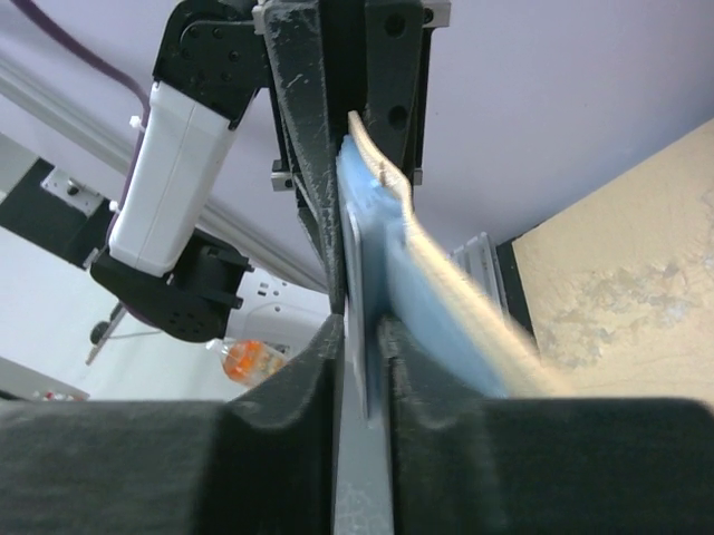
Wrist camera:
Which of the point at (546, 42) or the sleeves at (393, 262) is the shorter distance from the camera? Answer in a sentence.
Of the sleeves at (393, 262) and the point at (546, 42), the one nearer the lens is the sleeves at (393, 262).

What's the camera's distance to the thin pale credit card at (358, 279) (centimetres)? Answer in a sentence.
Measured from the camera, the thin pale credit card at (358, 279) is 13.0cm away.

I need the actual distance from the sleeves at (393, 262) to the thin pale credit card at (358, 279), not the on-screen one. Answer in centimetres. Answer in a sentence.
Measured in 3D, the distance from the sleeves at (393, 262) to the thin pale credit card at (358, 279) is 1.3cm.

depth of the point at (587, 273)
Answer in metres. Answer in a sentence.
From the viewpoint of this photo, the point at (587, 273) is 0.545m away.

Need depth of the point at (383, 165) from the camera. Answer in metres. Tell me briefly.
The point at (383, 165) appears at a camera distance of 0.141m.

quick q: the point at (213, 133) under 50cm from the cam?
Yep.

